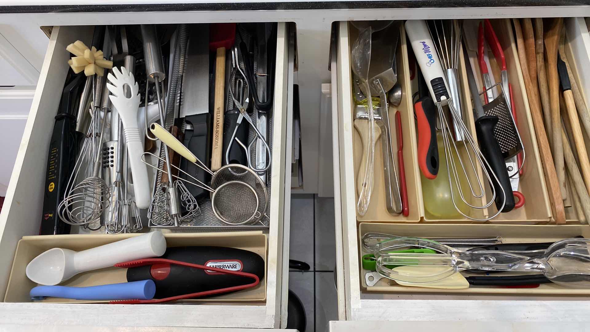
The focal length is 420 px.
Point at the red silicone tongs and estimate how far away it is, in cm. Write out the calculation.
Position in the image: (505, 85)
Opposite edges: (484, 20), (521, 204)
Size in the image = sqrt((521 - 484)**2 + (204 - 20)**2) = 188 px
Actual size ~ 30.8 cm
Depth = focal length * actual size / size in the image = 420 * 30.8 / 188 = 68.8 cm
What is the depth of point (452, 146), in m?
0.684
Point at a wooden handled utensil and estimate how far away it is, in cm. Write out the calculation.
Position in the image: (541, 134)
Opposite edges: (514, 19), (562, 223)
Size in the image = sqrt((562 - 514)**2 + (223 - 19)**2) = 210 px
Actual size ~ 30.1 cm
Depth = focal length * actual size / size in the image = 420 * 30.1 / 210 = 60.2 cm
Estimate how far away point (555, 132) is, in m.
0.623
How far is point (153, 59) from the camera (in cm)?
69.5
